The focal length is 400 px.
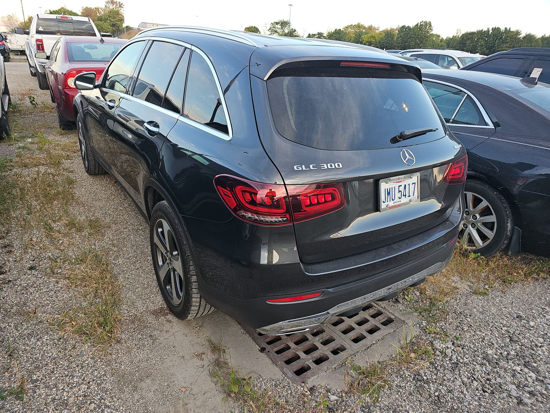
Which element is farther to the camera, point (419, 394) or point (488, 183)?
point (488, 183)

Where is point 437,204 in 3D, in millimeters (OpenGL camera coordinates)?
(985, 11, -2391)

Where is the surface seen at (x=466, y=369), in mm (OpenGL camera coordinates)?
(1185, -1004, -2443)

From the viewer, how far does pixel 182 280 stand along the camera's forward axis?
258cm

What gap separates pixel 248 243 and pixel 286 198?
0.90 ft

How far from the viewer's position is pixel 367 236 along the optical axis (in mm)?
2045

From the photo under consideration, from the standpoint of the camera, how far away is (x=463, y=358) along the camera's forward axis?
2.53m

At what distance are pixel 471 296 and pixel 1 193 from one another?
491cm

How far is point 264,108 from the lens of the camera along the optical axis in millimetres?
1935

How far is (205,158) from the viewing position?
82.3 inches

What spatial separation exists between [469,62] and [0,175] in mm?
13535

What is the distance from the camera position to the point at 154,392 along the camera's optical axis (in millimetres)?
2164

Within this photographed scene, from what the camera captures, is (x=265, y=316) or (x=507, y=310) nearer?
(x=265, y=316)

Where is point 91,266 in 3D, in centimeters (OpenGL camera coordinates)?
(-149, -49, -320)

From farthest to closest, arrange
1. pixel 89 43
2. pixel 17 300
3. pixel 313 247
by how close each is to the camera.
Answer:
pixel 89 43 > pixel 17 300 > pixel 313 247

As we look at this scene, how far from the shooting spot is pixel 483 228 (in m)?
3.60

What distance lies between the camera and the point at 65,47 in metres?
7.31

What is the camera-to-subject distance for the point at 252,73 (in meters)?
2.04

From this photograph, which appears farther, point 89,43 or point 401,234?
point 89,43

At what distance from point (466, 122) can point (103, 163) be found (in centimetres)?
370

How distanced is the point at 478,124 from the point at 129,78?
10.4ft

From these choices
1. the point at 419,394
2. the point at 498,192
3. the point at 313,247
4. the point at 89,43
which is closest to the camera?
the point at 313,247

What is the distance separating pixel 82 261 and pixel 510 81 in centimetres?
440
